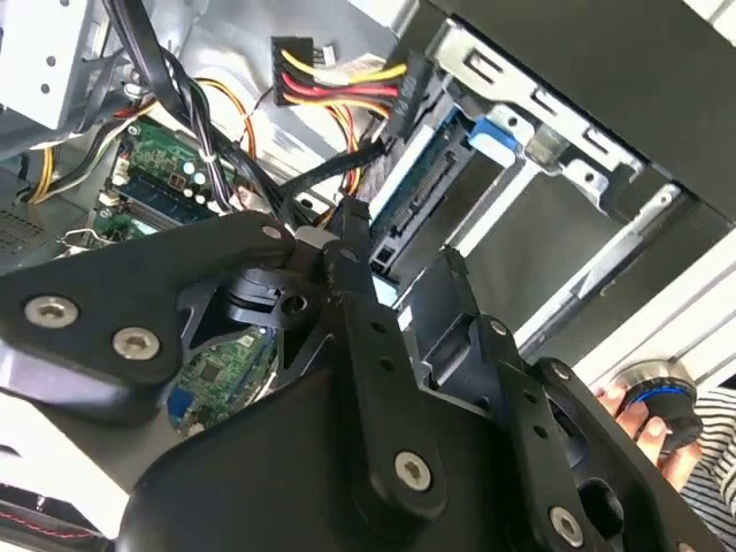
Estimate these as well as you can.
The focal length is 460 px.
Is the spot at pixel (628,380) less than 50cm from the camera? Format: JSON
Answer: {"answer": true}
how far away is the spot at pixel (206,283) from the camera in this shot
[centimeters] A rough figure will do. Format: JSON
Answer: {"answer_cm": 9}
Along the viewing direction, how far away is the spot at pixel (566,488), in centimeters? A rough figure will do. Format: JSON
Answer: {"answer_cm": 7}
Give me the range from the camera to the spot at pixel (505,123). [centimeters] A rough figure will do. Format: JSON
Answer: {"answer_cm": 16}
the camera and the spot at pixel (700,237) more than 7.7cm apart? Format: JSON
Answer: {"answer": true}
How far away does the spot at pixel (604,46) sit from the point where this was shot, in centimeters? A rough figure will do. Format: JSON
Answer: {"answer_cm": 13}
